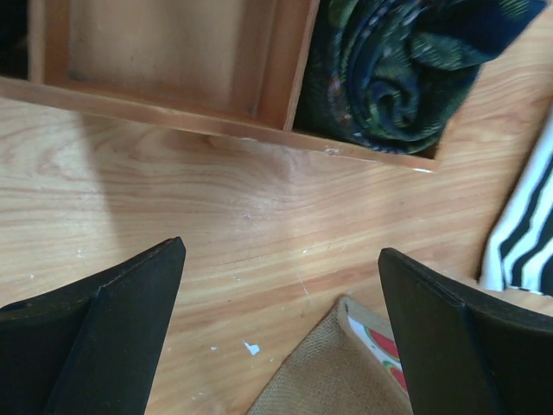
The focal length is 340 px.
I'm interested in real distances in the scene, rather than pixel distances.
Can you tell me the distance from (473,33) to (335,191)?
0.11 m

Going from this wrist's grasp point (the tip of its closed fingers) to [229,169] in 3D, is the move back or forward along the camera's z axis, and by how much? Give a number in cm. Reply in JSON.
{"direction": "forward", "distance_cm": 3.4}

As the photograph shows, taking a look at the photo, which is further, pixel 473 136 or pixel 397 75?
pixel 473 136

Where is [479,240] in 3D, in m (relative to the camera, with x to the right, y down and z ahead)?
(0.165, 0.025, 0.279)

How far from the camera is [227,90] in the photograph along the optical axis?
0.17m

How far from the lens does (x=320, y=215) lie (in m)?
0.21

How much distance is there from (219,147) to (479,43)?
124 mm

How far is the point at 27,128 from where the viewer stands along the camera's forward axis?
14.5 centimetres

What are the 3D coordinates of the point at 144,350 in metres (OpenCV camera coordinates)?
(-0.046, 0.046, 0.111)

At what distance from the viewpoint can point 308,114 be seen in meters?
0.14

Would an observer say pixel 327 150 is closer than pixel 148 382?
No

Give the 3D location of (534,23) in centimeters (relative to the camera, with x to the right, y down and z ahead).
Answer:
(16.4, -12.1, 21.7)

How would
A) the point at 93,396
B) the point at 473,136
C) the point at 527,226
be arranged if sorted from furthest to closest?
the point at 527,226, the point at 473,136, the point at 93,396

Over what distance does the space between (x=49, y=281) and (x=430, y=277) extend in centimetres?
18.0

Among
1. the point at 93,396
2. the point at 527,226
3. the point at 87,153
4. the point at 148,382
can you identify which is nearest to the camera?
the point at 93,396

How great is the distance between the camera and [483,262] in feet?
0.93

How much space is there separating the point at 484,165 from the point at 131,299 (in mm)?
253

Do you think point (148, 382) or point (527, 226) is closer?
point (148, 382)

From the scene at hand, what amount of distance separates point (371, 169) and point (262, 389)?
0.18 metres

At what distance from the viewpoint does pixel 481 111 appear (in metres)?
0.23

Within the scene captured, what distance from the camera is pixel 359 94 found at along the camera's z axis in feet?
0.41

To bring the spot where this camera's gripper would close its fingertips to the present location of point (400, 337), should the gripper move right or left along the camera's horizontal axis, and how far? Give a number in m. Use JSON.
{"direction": "right", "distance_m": 0.043}

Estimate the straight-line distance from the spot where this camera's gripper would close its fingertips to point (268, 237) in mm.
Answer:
59

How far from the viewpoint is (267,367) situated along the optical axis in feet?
0.81

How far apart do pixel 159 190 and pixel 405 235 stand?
0.17m

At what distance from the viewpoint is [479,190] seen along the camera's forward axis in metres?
0.26

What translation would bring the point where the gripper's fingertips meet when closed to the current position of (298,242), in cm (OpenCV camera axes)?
(1.1, 0.2, 6.7)
